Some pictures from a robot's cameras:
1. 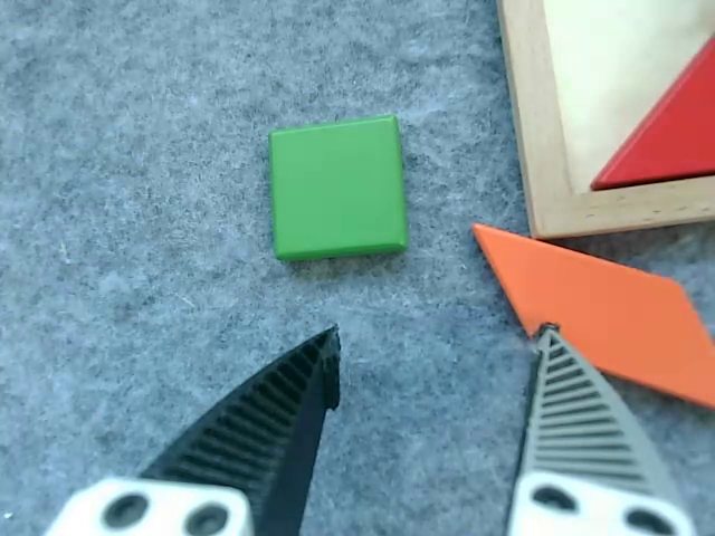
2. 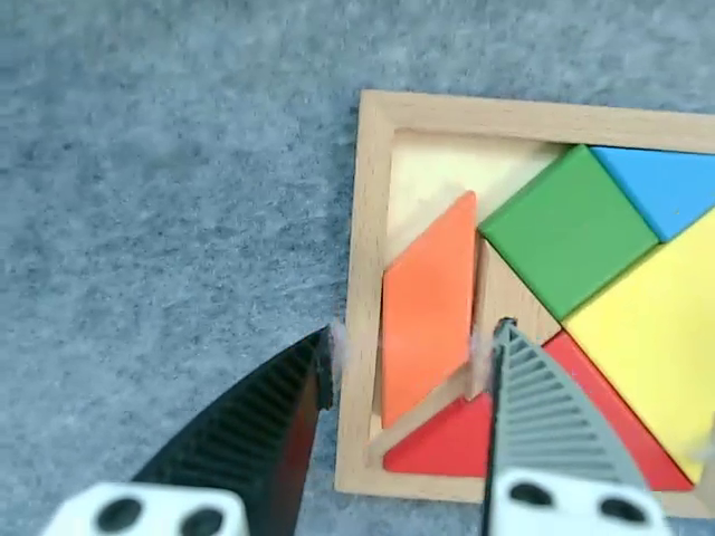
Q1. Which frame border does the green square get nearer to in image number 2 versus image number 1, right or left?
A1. right

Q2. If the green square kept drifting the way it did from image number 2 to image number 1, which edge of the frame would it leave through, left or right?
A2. left

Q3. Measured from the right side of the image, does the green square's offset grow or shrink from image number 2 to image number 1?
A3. grow

